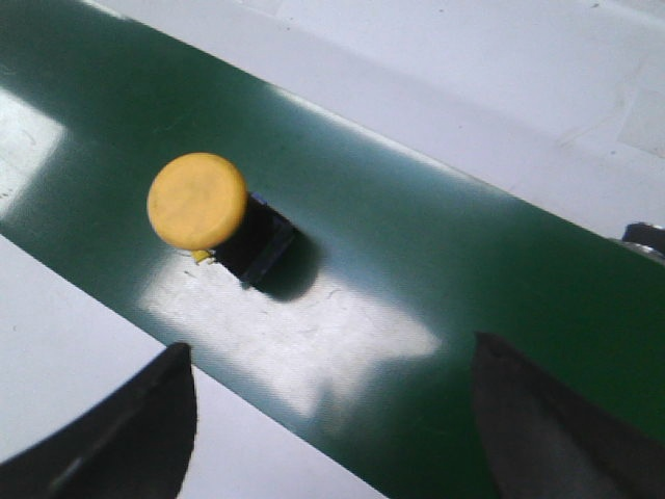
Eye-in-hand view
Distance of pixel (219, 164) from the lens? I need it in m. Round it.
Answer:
0.18 metres
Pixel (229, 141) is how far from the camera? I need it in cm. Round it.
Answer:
28 centimetres
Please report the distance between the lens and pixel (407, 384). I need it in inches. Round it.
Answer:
9 inches
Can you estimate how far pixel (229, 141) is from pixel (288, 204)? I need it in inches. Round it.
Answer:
2 inches
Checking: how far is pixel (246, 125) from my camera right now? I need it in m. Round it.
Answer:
0.28 metres
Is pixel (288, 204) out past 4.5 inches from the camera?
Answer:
yes
